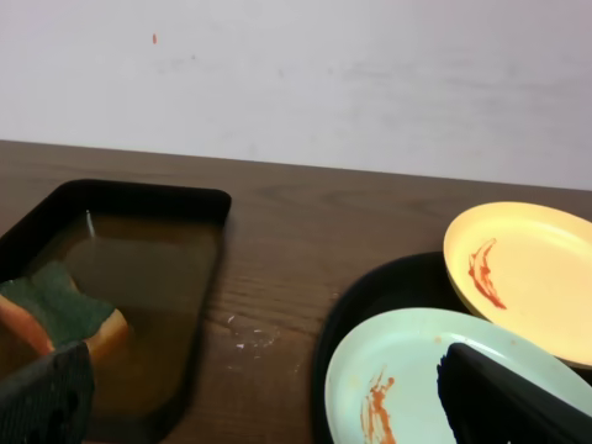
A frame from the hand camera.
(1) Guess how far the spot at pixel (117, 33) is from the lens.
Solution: 523mm.
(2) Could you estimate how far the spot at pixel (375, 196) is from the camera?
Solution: The spot at pixel (375, 196) sits about 549mm away.
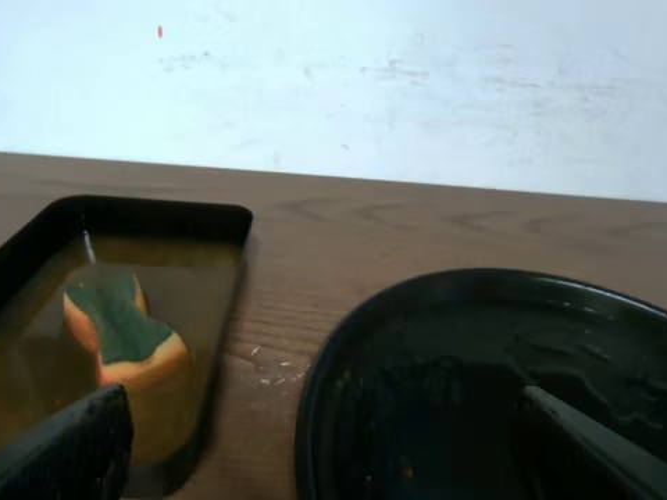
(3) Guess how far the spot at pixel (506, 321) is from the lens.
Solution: 377mm.
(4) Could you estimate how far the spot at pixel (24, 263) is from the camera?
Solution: The spot at pixel (24, 263) sits about 363mm away.
